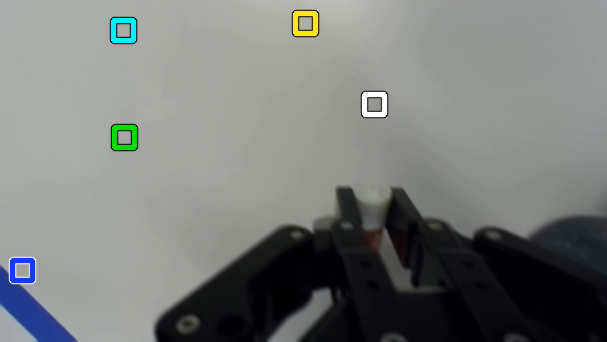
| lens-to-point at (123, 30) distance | 0.235 m. |
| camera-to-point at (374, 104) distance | 0.229 m. |
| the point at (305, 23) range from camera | 0.226 m. |
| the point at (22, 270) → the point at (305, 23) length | 0.275 m. |
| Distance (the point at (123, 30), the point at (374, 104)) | 0.175 m. |
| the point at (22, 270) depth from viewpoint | 0.262 m. |
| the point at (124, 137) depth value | 0.244 m. |
